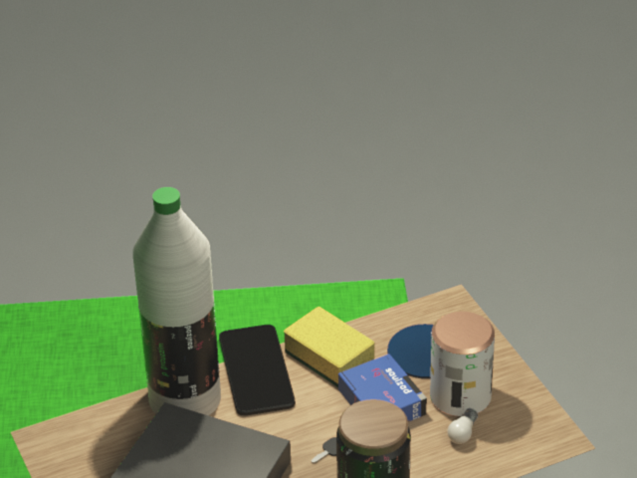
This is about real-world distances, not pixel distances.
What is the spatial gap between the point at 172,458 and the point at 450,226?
1.734 metres

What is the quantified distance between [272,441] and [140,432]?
0.171 metres

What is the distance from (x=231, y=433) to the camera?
81.32 inches

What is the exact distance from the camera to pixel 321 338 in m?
2.187

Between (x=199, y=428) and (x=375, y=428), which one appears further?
(x=199, y=428)

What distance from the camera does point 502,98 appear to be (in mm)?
4047

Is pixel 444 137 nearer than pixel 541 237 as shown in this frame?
No

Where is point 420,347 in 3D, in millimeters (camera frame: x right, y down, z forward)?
(127, 135, 2220)

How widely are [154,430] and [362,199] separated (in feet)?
5.728

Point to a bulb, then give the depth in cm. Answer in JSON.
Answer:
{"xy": [462, 427], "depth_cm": 207.8}

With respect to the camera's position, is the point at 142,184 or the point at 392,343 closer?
the point at 392,343

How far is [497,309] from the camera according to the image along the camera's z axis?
11.443ft

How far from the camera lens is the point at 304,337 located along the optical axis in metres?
2.189

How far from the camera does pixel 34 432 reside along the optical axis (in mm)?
2123

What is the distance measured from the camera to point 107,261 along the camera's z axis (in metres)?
3.625

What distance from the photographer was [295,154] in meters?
3.895

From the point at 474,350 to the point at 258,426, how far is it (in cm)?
27.7

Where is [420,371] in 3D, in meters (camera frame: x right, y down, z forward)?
(0.125, 0.163, 2.186)

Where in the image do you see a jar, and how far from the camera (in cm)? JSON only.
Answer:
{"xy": [373, 441], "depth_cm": 190.5}
